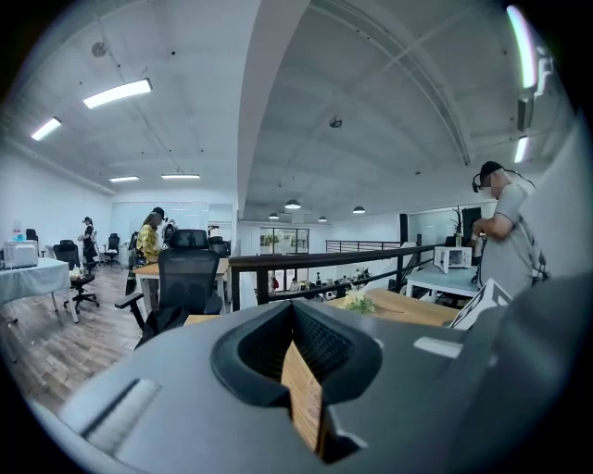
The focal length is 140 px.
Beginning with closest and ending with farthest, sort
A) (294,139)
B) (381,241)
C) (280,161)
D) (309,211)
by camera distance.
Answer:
1. (294,139)
2. (280,161)
3. (381,241)
4. (309,211)

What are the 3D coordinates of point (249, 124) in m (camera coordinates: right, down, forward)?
(-0.415, -1.051, 1.089)

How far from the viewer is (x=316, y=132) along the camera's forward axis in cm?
285.5

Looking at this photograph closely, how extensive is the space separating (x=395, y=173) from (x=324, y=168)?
2.767 meters

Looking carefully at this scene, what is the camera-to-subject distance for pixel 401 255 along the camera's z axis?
1.203 meters

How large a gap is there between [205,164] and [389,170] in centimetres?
646.3

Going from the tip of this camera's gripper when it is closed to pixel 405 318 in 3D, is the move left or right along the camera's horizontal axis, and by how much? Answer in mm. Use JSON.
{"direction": "right", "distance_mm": 494}

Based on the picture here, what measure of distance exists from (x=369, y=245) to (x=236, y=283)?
6865 mm

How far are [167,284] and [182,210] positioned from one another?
4.635 meters

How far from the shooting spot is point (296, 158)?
13.030 feet

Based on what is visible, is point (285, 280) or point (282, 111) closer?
point (282, 111)

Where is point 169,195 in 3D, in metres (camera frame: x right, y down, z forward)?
(-4.474, -1.413, 3.940)

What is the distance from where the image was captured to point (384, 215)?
5.948m

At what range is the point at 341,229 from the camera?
7454 mm

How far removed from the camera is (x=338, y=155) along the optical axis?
147.14 inches

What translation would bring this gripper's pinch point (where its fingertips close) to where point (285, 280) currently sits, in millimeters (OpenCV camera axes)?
(-502, 2896, 8542)

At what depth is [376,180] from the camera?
5.110 m

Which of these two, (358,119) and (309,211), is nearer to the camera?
(358,119)

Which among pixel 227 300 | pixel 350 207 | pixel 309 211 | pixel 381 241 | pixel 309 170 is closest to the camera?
pixel 227 300

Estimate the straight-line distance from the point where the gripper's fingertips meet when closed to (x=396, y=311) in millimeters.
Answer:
745

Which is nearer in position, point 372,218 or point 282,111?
point 282,111

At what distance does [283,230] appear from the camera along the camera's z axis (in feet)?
23.367

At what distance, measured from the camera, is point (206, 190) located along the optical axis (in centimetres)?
451.5

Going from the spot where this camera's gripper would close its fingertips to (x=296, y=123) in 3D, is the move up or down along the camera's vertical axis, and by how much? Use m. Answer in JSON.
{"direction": "up", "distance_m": 2.494}

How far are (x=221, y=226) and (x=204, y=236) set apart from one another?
436.0 centimetres

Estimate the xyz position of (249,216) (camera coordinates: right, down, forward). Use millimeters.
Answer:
(-2157, -928, 6661)

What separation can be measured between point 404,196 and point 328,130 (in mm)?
4596
